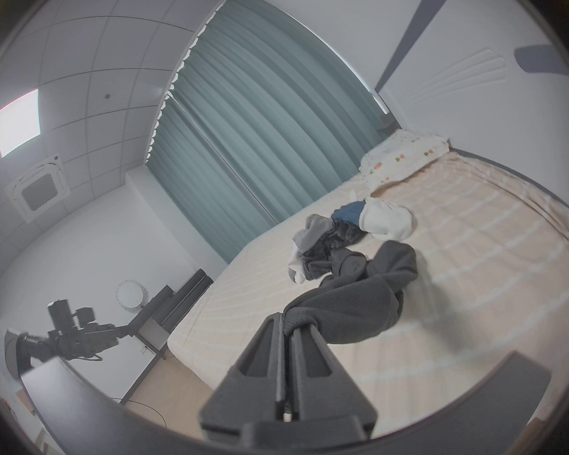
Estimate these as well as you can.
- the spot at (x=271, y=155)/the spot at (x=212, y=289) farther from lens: The spot at (x=271, y=155).
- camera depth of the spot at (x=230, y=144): 1.82 metres.
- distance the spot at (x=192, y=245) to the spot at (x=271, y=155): 2.21 metres.
